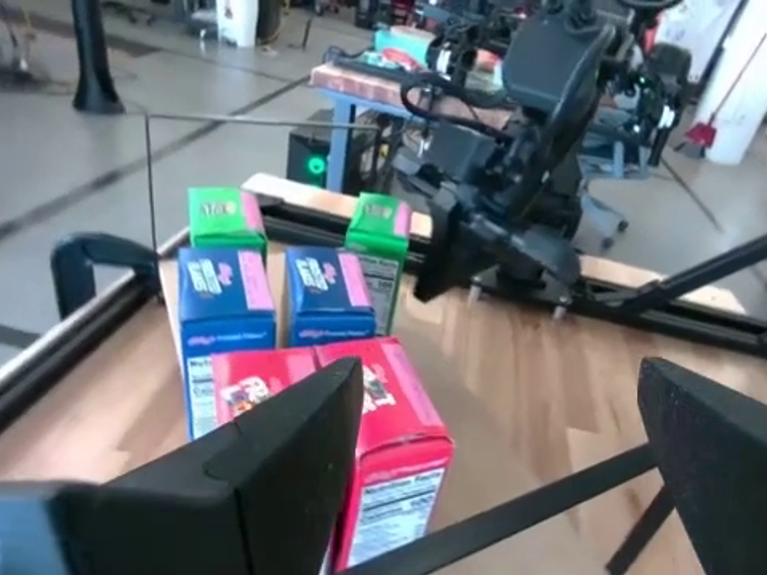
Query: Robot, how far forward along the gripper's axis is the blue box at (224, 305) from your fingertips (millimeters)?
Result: 130 mm or so.
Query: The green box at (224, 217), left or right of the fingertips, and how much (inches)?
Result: Roughly 6.0 in to the left for the green box at (224, 217).
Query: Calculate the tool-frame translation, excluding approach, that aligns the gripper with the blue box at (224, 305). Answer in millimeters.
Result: Aligning the claw with the blue box at (224, 305) in the end effector's frame takes 122 mm to the left and 33 mm down.
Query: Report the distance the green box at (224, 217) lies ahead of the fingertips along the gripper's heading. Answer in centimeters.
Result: Roughly 21.0 cm.
